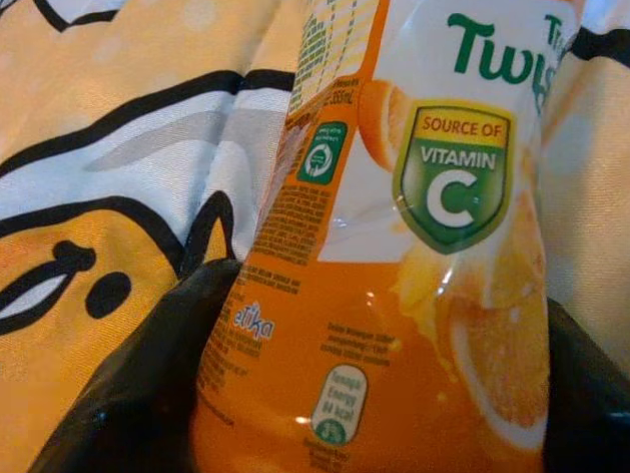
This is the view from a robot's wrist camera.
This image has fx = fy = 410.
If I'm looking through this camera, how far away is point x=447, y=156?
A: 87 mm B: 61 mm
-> B
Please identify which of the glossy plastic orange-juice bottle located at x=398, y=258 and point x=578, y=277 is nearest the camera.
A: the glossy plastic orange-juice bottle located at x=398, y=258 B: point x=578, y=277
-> A
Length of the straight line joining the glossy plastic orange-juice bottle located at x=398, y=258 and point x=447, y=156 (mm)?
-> 17 mm
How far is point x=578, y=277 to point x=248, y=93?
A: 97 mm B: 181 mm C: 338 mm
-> A
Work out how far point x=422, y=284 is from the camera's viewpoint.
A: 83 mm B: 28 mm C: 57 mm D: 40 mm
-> C
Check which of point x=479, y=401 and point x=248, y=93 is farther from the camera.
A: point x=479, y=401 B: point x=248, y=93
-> B
